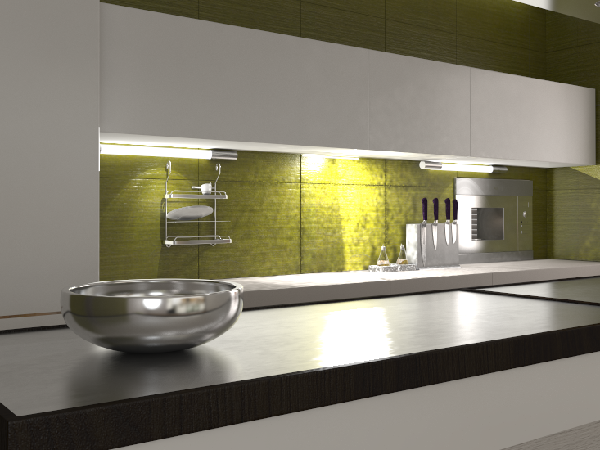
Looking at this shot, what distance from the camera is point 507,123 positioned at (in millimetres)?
3633

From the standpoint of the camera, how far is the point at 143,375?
105 centimetres

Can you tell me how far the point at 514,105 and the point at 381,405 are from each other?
2838 mm

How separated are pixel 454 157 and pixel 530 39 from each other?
1.24 meters

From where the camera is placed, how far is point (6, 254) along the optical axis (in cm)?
210

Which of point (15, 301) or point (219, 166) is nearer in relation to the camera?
point (15, 301)

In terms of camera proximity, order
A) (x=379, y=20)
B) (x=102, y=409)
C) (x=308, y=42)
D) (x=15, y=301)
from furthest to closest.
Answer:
(x=379, y=20)
(x=308, y=42)
(x=15, y=301)
(x=102, y=409)

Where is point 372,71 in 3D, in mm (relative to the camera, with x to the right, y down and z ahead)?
(312, -658, 3095)

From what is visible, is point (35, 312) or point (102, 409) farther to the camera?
point (35, 312)

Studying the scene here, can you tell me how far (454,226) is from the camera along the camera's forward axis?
3.68 m

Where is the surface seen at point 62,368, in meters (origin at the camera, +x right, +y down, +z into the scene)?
(-0.36, 0.22, 1.10)

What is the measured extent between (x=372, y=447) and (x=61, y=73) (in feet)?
5.12

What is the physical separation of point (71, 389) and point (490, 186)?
133 inches

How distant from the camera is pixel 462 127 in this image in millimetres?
3436

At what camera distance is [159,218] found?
9.46 ft

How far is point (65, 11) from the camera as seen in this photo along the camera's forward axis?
219cm

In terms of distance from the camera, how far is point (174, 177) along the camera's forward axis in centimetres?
292

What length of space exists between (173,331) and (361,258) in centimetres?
242

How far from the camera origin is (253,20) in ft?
10.3

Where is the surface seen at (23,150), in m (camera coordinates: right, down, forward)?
(-0.81, -0.22, 2.12)

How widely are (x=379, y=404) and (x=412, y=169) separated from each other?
8.75 feet

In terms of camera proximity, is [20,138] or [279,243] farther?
[279,243]

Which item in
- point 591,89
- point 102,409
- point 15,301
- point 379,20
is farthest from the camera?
point 591,89
